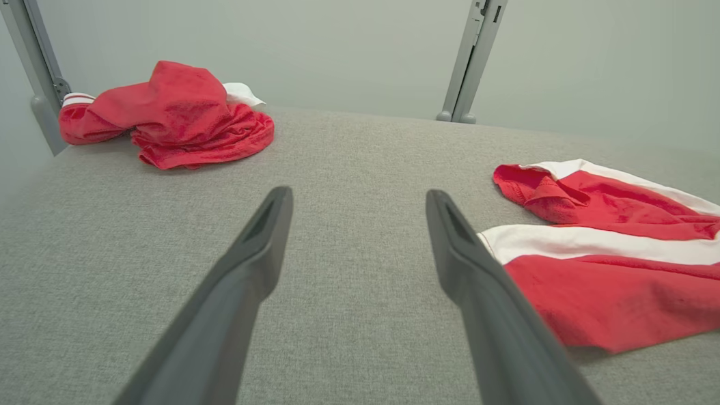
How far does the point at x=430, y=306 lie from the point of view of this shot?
roughly 25.5 centimeters
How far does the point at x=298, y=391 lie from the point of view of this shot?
roughly 20.6 centimeters
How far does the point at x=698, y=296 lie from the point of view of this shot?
roughly 24.3 centimeters
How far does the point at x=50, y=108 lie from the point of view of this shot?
roughly 67.7 centimeters
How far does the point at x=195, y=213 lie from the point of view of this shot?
roughly 29.5 centimeters
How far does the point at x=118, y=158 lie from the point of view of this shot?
roughly 34.6 centimeters
